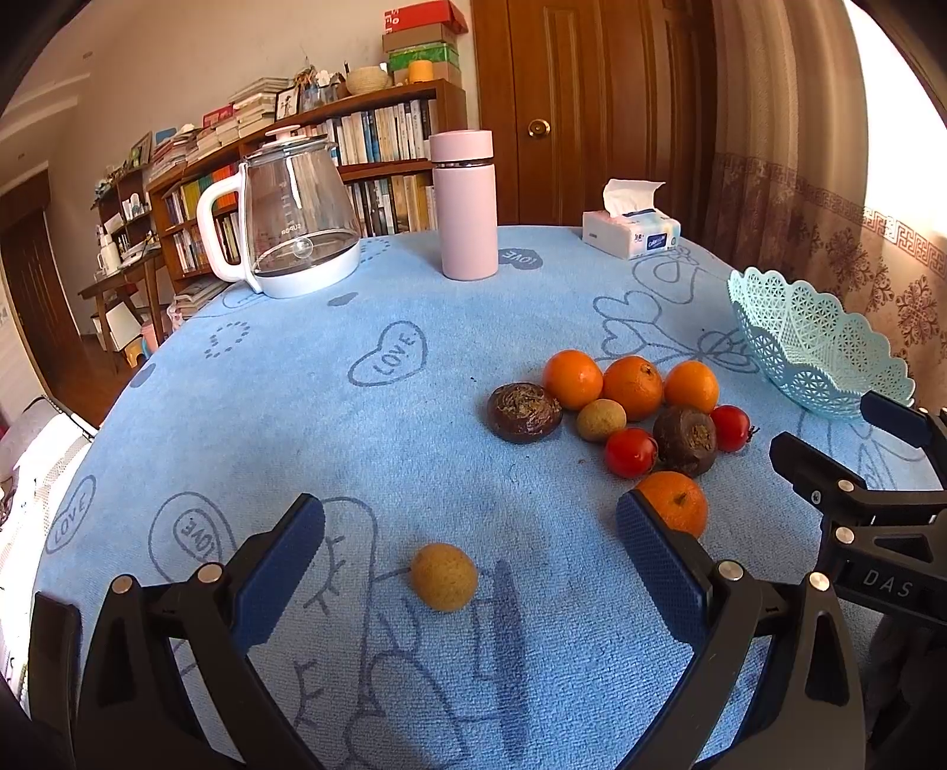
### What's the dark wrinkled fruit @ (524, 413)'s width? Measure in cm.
4.2

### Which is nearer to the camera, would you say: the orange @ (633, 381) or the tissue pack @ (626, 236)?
orange

